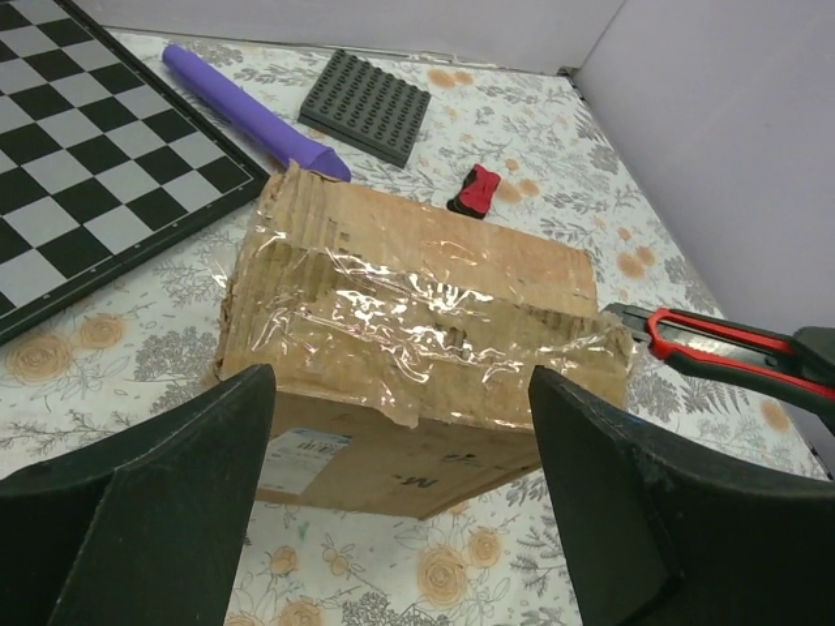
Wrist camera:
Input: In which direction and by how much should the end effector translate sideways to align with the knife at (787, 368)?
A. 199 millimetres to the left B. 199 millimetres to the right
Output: B.
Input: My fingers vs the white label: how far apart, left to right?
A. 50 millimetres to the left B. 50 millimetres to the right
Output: A.
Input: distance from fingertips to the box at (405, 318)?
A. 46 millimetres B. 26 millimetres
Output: A.
